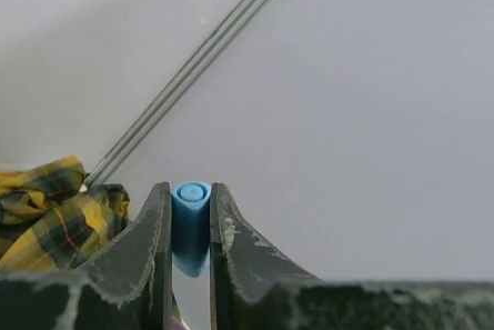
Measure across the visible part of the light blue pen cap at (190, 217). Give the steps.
Real size ≈ 2.9 cm
Edge pixels: (190, 182), (190, 276)
Size in the image = 276 - 182 = 94 px
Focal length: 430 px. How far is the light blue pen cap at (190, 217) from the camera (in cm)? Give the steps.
Depth = focal length × real size / size in the image = 430 × 2.9 / 94 = 13.3 cm
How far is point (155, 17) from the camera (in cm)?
76.9
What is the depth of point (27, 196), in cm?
59.1
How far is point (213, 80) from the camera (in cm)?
94.6
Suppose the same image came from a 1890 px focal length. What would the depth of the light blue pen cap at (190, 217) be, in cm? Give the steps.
Depth = focal length × real size / size in the image = 1890 × 2.9 / 94 = 58.3 cm
